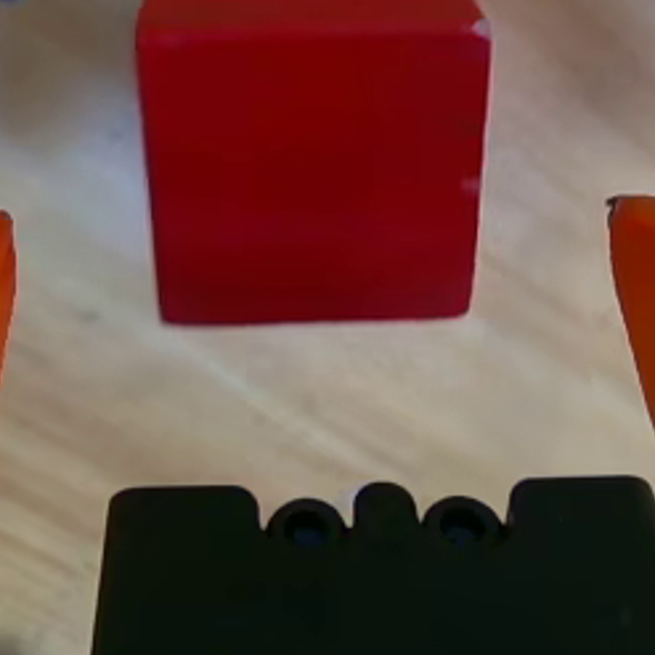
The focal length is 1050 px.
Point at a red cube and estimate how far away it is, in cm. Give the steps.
Pixel: (311, 128)
Edges: (141, 135), (482, 125)
Size in the image = √((482 − 141)² + (135 − 125)²) = 341 px
True size ≈ 3.9 cm
Depth = focal length × true size ÷ size in the image = 1050 × 3.9 ÷ 341 = 12.0 cm
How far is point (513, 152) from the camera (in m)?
0.168
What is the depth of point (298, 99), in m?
0.119
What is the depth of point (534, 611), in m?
0.071
